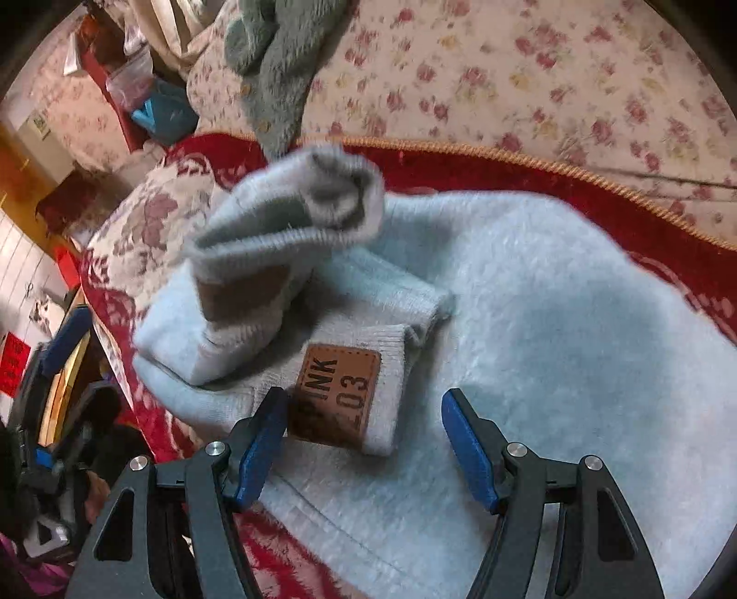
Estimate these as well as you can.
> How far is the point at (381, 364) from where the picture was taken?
about 119mm
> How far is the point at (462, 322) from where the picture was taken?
about 140mm
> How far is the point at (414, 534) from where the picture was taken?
about 94mm
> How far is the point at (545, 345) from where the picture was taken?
about 110mm
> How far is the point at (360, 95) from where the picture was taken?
about 317mm
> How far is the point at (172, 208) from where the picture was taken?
about 459mm
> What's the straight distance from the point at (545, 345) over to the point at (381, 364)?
about 77mm
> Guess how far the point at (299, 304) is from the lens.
about 149mm
